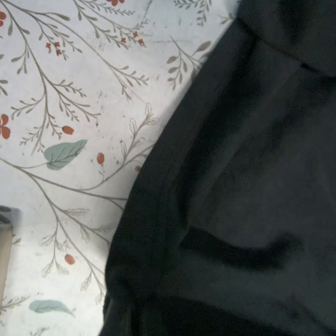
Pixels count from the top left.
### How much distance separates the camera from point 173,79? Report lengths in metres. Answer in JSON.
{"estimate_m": 0.148}

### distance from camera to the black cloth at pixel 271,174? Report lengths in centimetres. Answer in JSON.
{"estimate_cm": 15.2}

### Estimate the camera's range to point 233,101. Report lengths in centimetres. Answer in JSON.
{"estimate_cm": 15.3}

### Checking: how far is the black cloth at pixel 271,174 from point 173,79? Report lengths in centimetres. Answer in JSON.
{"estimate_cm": 9.7}

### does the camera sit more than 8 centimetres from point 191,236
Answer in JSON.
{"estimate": true}

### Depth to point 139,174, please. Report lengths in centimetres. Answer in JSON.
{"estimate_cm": 13.8}

